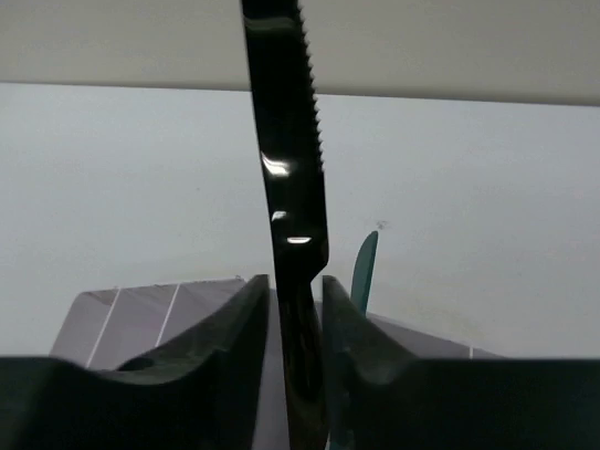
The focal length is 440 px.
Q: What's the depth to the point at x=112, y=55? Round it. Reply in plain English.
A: Around 18 in.
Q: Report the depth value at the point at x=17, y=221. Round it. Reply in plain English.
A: I'd say 17 in.
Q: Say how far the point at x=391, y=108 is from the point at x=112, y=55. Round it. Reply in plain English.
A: ~12 in
